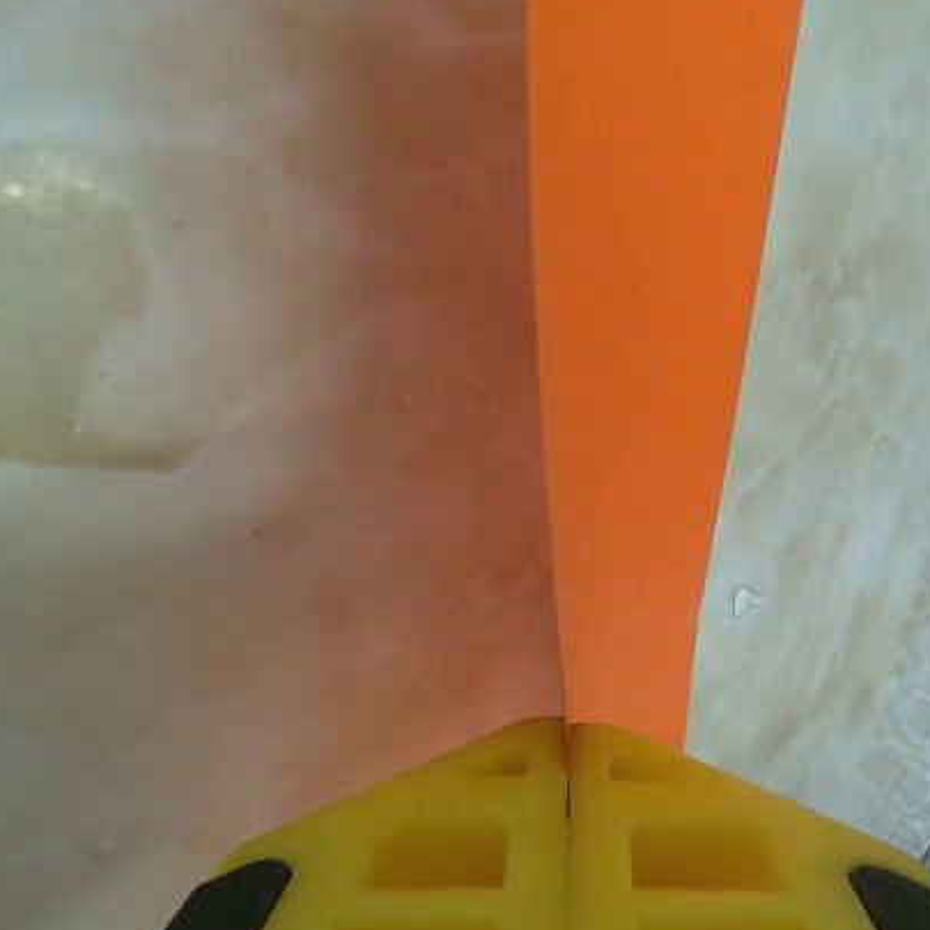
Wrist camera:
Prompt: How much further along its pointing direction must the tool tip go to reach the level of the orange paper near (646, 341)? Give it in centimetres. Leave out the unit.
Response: 5.3

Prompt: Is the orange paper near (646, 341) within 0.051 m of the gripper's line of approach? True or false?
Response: true

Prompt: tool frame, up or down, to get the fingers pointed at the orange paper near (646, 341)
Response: up

